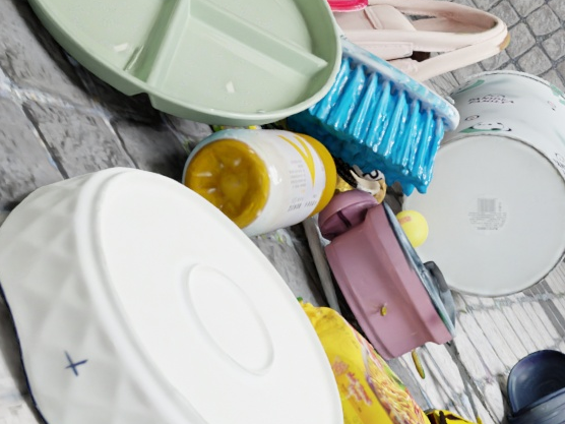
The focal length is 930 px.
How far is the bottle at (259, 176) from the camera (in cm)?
64.4
